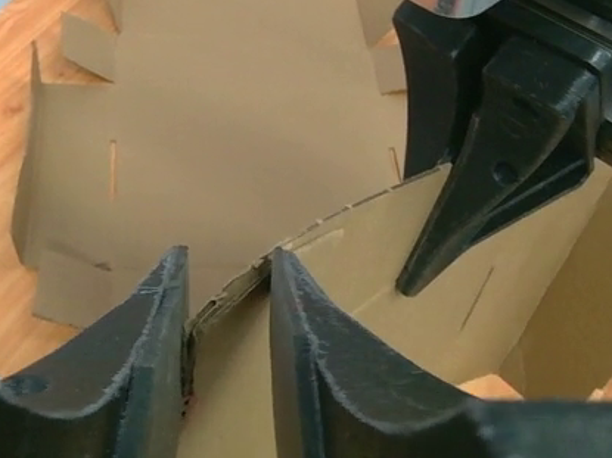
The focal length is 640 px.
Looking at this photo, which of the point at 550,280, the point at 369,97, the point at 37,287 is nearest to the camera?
the point at 550,280

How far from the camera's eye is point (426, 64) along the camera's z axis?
17.6 cm

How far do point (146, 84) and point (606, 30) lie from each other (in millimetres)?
477

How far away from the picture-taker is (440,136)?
0.195m

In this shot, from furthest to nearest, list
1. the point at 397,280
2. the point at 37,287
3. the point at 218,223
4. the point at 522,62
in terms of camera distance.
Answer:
1. the point at 218,223
2. the point at 37,287
3. the point at 397,280
4. the point at 522,62

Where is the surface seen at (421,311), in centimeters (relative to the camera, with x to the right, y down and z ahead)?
(4.6, 3.3, 26.8)

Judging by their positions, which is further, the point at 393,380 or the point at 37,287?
the point at 37,287

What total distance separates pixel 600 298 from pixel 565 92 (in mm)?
221

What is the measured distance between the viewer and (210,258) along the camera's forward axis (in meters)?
0.511

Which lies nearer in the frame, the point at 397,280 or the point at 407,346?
the point at 397,280

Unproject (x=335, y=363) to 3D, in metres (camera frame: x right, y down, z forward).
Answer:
(0.004, 0.018, 0.087)

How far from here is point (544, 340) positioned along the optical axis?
1.213 ft

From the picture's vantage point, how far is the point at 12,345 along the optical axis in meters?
0.444

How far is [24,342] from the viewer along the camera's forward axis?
446 millimetres

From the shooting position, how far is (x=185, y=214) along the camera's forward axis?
522 mm

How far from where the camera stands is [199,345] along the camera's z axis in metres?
0.143

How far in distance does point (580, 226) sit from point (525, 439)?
0.319 meters

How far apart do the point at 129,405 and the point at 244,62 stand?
1.862 ft

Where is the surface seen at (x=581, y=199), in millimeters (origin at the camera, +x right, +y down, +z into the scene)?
(126, -14, 310)

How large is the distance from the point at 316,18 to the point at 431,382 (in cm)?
62.3

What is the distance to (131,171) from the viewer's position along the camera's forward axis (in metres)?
0.526

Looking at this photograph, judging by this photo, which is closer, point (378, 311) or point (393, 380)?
point (393, 380)
